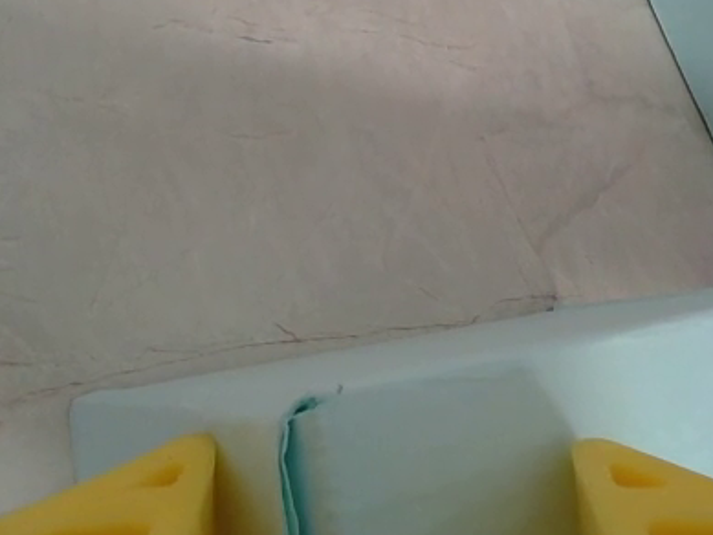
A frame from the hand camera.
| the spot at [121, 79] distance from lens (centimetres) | 17.0 |
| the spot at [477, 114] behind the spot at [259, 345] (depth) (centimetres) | 4.7 |
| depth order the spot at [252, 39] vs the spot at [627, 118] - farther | spot at [627, 118] |
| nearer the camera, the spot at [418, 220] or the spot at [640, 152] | spot at [418, 220] |
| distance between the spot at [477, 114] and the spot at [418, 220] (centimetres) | 4.5 |
